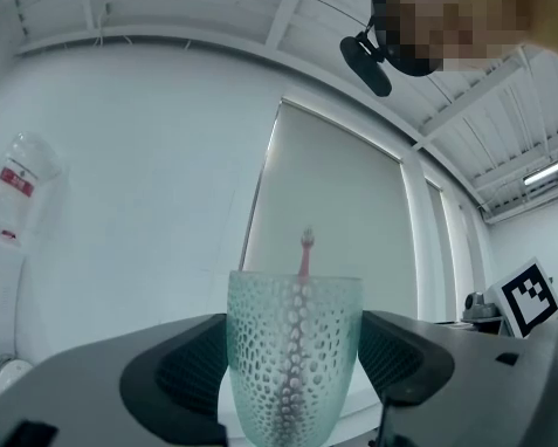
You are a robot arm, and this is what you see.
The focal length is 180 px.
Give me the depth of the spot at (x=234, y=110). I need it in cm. 101.2 cm
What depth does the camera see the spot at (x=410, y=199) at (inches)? 63.7 in
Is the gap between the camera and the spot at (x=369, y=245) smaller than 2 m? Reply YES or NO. YES
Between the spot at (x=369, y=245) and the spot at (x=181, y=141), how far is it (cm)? 138.1 cm
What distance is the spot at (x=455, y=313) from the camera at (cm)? 138.0 cm
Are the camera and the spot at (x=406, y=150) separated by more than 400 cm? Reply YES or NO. NO
